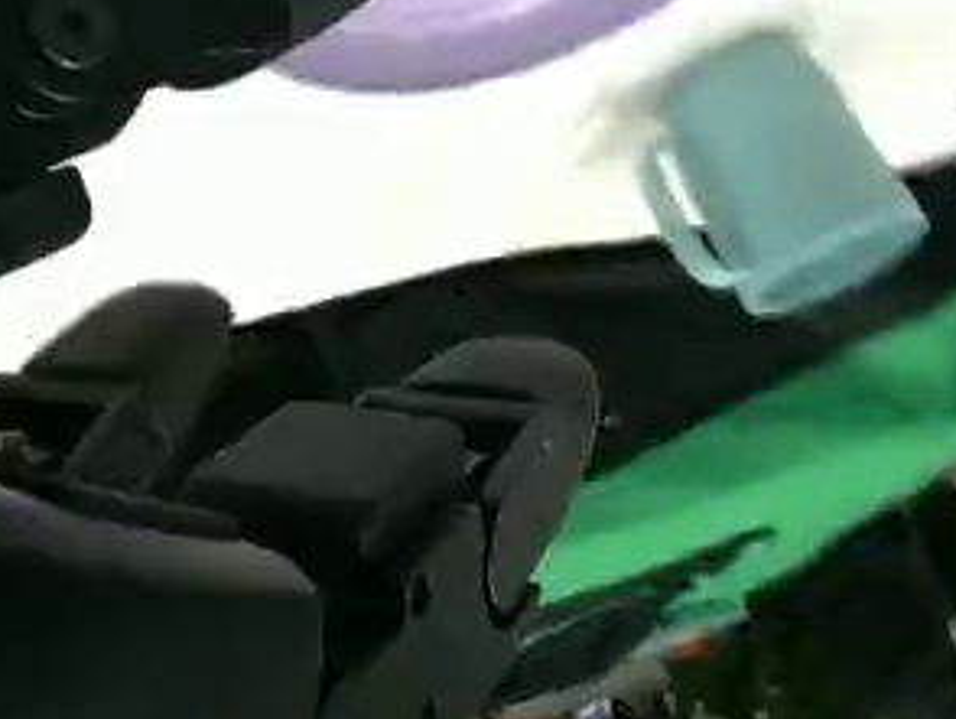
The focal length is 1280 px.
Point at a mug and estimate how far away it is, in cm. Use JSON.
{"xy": [759, 154], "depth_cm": 50.7}
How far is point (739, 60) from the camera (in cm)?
51.9
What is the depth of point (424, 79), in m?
0.394
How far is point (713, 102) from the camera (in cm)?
51.8
